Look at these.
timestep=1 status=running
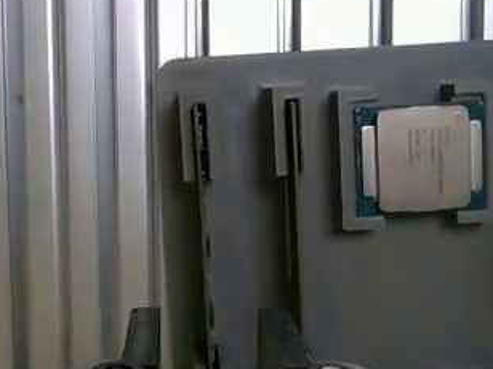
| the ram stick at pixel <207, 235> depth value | 258 mm. |
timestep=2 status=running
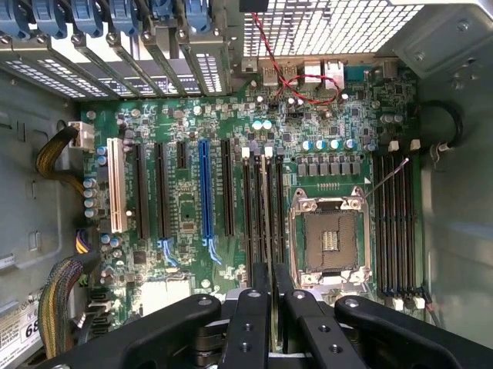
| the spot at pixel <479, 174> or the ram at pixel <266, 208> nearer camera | The spot at pixel <479, 174>. |
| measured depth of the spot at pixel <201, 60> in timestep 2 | 202 mm. |
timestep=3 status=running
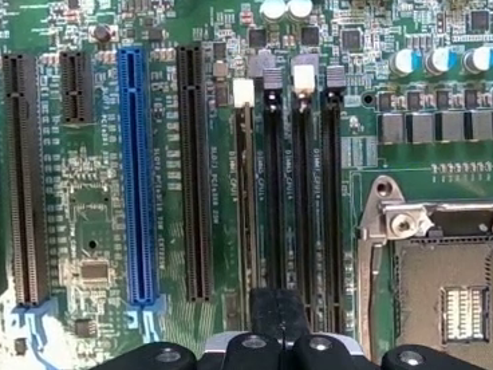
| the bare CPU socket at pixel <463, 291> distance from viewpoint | 196 mm. |
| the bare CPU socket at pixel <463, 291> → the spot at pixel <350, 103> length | 80 mm. |
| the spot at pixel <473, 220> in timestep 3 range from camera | 194 mm. |
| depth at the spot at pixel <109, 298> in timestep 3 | 199 mm. |
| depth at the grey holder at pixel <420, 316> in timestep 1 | 286 mm. |
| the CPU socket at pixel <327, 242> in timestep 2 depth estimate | 293 mm. |
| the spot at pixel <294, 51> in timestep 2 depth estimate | 245 mm. |
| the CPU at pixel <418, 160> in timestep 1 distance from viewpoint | 264 mm. |
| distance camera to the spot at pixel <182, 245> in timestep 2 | 292 mm. |
